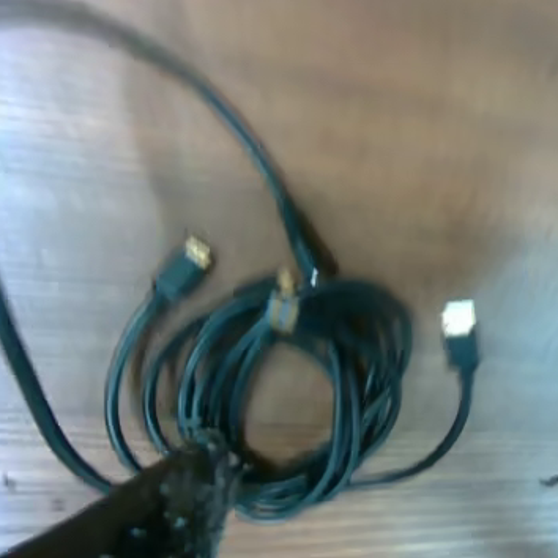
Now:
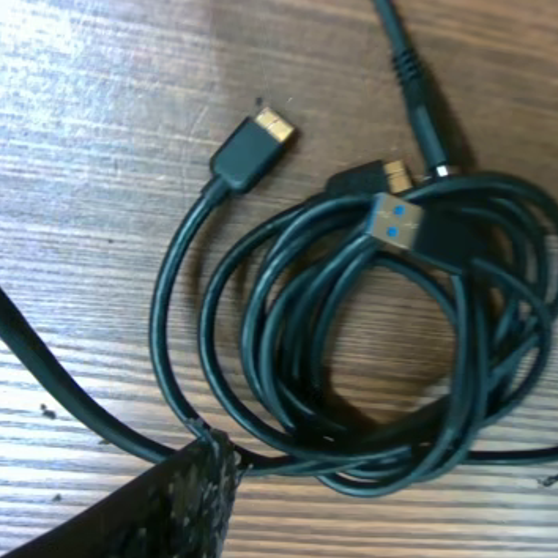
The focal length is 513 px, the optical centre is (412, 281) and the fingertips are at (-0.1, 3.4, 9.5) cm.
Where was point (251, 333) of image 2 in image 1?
[184, 399]
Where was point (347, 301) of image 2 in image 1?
[254, 373]
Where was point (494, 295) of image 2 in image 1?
[361, 361]
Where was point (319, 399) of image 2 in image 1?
[233, 448]
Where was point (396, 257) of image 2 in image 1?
[286, 339]
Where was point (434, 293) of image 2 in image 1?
[316, 363]
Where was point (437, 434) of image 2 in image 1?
[324, 467]
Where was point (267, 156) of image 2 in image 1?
[192, 272]
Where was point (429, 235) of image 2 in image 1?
[308, 321]
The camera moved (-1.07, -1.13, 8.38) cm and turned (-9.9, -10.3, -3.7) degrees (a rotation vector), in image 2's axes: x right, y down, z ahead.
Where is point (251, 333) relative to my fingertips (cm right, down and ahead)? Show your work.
Same point in image 1: (184, 399)
Lens distortion: small
With the camera's turn undone = (184, 399) rotated by (9.9, 10.3, 3.7) degrees = (287, 293)
Disparity in y = 293 − 333 = -40 px
Pixels from centre = 293 − 281 = 12 px
Depth = (focal length × move down − pixels from centre × move ahead) / disparity = (513 × (-1.13) − 12 × 8.38) / (-40) = (-579.69 − 100.56) / (-40) = -680.25 / (-40) = 17.0 cm
Right of the camera = (x − centre x) × depth / focal length = (251 − 412) × 17.0 / 513 = -5.3 cm
Down from the camera = (y − centre y) × depth / focal length = (333 − 281) × 17.0 / 513 = 1.7 cm
Offset = (right, down, depth) − fingertips = (-5.3, 1.7, 17.0) − (-0.1, 3.4, 9.5) = (-5.2, -1.7, 7.5) cm
If I closed now, would that point be between the fingertips? no
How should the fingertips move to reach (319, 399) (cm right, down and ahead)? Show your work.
Same point in image 1: (233, 448)
Lens distortion: small
With the camera's turn undone = (233, 448) rotated by (9.9, 10.3, 3.7) degrees = (329, 341)
Disparity in y = 341 − 399 = -58 px
Pixels from centre = 341 − 281 = 60 px
Depth = (focal length × move down − pixels from centre × move ahead) / disparity = (513 × (-1.13) − 60 × 8.38) / (-58) = (-579.69 − 502.8) / (-58) = -1082.49 / (-58) = 18.7 cm
Right of the camera = (x − centre x) × depth / focal length = (319 − 412) × 18.7 / 513 = -3.4 cm
Down from the camera = (y − centre y) × depth / focal length = (399 − 281) × 18.7 / 513 = 4.3 cm
Offset = (right, down, depth) − fingertips = (-3.4, 4.3, 18.7) − (-0.1, 3.4, 9.5) = (-3.3, 0.9, 9.2) cm
If I closed now, would that point be between the fingertips? no
